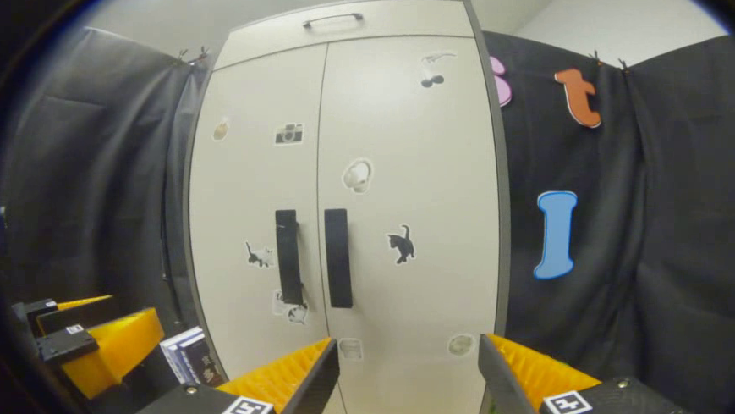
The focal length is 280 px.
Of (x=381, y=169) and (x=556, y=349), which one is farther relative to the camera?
(x=556, y=349)

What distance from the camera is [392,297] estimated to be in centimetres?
35.4

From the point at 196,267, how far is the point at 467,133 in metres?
0.504

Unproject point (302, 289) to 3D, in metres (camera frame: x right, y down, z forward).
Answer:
(-0.099, 0.136, 0.374)

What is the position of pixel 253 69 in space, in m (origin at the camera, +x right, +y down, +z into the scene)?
(-0.218, -0.289, 0.405)

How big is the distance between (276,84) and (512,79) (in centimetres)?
69.8

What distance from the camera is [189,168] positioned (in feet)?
1.274

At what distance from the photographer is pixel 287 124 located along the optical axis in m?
0.386

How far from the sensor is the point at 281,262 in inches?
13.79

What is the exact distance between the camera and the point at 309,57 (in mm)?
389

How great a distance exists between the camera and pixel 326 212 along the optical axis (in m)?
0.334

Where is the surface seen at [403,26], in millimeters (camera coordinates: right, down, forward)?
(48, -366, 376)

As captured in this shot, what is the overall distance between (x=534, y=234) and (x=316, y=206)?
0.617 m

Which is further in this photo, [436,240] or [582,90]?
[582,90]

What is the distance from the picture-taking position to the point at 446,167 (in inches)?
13.67

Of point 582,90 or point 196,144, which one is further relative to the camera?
point 582,90

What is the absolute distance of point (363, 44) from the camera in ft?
1.237

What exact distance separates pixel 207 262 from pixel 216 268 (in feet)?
0.080

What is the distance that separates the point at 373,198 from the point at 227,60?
0.447m

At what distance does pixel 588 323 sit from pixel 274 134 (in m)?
1.071

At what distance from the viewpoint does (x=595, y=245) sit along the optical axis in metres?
0.616
